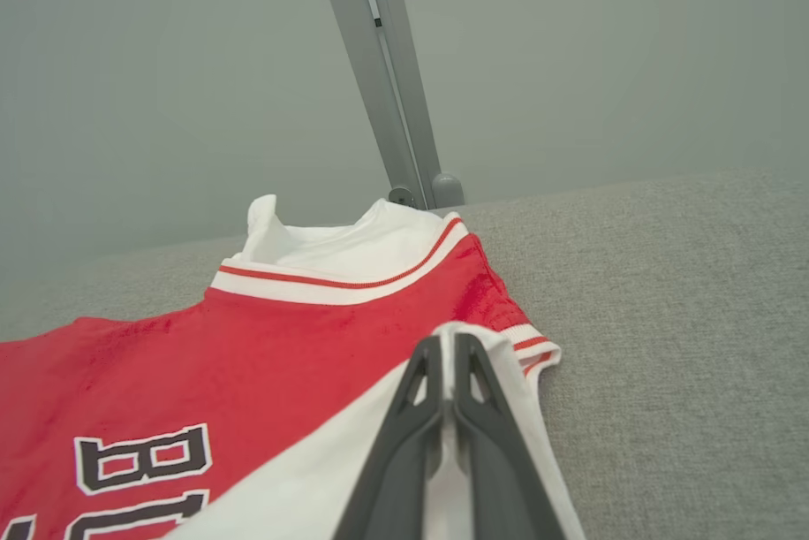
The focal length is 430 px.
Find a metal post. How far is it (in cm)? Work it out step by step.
Location: (389, 95)
Endpoints: (365, 110), (424, 92)
Apparent size = √((424 − 365)² + (110 − 92)²) = 62 px
True size ≈ 6.5 cm
Depth = focal length × true size / apparent size = 430 × 6.5 / 62 = 45.1 cm
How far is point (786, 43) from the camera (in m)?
0.370
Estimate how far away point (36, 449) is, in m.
0.193
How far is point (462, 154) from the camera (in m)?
0.495
